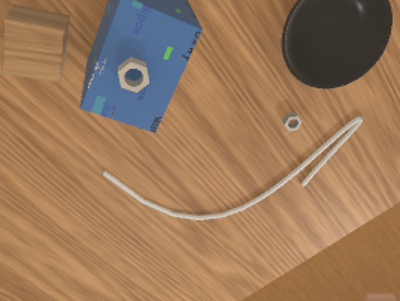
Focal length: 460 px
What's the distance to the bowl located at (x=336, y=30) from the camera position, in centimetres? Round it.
42cm.
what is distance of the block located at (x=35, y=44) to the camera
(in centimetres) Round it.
35cm.
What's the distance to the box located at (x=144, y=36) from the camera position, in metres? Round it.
0.30m.
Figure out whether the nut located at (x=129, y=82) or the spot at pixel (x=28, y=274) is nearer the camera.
The nut located at (x=129, y=82).
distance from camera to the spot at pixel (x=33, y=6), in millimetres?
376mm.
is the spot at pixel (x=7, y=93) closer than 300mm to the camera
Nope.
